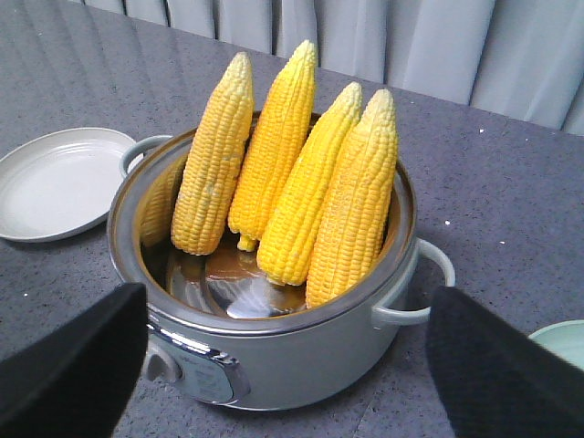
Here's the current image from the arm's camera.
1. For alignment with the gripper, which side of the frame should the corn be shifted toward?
right
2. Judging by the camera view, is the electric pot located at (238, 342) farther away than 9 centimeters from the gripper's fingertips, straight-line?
yes
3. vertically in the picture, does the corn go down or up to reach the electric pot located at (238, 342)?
down
